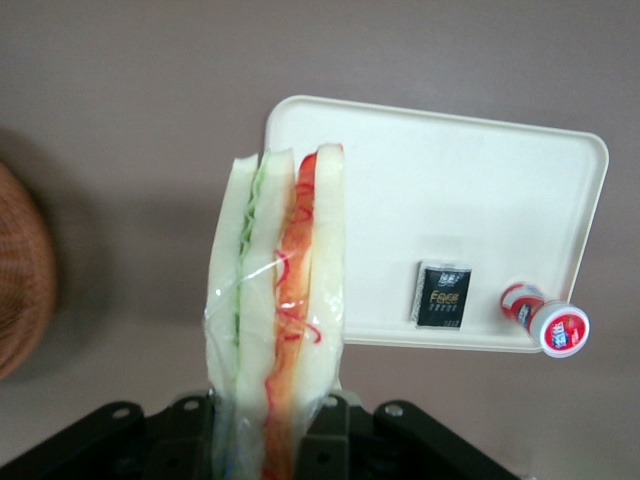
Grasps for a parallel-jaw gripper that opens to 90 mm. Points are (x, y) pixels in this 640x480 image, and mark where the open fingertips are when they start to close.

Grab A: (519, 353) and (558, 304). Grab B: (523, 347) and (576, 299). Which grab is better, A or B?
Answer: B

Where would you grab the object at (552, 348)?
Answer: [[522, 345], [568, 292]]

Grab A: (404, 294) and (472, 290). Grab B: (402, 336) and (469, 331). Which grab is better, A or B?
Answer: A

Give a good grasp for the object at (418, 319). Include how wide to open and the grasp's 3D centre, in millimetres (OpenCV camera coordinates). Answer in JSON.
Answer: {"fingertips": [[406, 295], [469, 298]], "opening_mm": 77, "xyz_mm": [135, 61, 456]}

